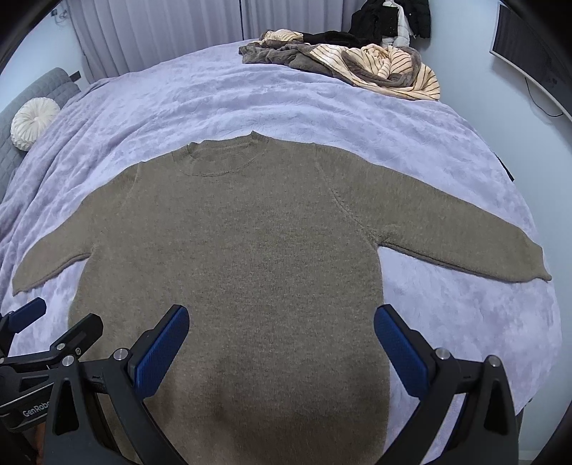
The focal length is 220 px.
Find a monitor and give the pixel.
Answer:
(536, 53)

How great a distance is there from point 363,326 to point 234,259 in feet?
0.49

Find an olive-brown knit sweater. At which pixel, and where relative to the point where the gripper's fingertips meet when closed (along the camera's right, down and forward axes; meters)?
[250,243], offset (-0.035, -0.036, 0.116)

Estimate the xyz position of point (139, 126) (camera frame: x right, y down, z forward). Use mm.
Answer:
(-357, -296, 412)

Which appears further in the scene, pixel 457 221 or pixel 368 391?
pixel 457 221

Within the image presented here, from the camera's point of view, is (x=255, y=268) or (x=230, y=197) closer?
(x=255, y=268)

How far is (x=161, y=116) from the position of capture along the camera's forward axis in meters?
0.41

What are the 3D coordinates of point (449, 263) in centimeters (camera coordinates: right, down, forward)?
(20.8, 2.4, 21.1)

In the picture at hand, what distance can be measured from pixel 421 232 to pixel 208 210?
0.28 metres

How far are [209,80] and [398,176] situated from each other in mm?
589

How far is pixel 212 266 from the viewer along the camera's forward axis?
23.2 cm

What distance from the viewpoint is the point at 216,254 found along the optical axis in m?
0.24

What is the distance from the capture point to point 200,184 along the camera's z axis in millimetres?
305

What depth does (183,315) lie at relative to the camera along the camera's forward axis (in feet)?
0.34

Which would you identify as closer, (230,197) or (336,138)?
(230,197)

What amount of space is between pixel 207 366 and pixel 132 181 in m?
0.34

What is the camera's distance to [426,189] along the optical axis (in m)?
0.27

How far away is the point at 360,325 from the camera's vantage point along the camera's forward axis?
0.615 ft

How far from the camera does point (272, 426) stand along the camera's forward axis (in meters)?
0.14
